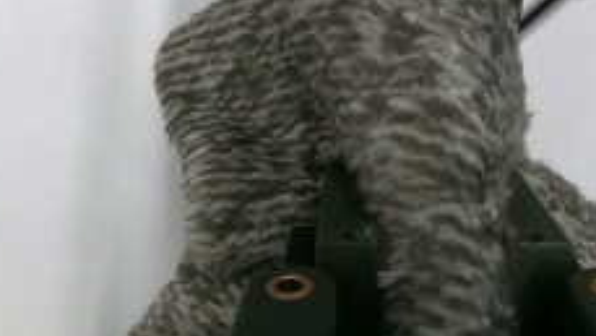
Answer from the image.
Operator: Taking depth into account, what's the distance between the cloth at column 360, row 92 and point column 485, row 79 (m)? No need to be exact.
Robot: Measured in 3D, the distance from the cloth at column 360, row 92 to point column 485, row 79 is 0.02 meters.
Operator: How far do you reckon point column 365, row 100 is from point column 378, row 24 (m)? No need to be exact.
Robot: From point column 365, row 100 to point column 378, row 24 it is 0.01 meters.
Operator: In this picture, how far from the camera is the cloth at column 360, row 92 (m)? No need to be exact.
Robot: The camera is separated from the cloth at column 360, row 92 by 0.08 meters.
